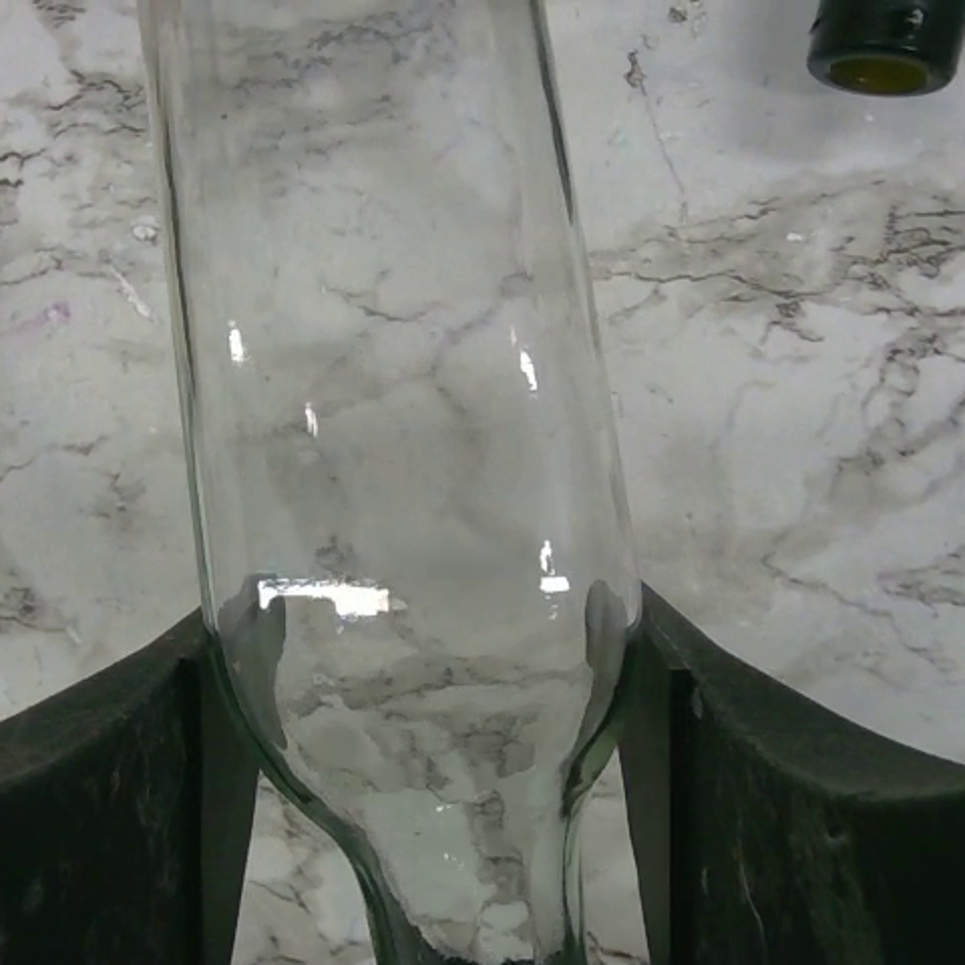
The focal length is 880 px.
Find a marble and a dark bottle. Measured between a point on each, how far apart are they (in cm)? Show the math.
Marble: at (961, 296), depth ≈ 22.3 cm
Dark bottle: at (885, 41), depth ≈ 17.0 cm
Offset across the image ≈ 5.9 cm
Depth offset = 22.3 - 17.0 = 5.3 cm
Total distance = √(offset across the image² + depth offset²) = √(5.9² + 5.3²) = 7.9 cm
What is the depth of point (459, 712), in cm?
17.9
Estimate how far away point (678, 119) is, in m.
0.220
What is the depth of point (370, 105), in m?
0.209
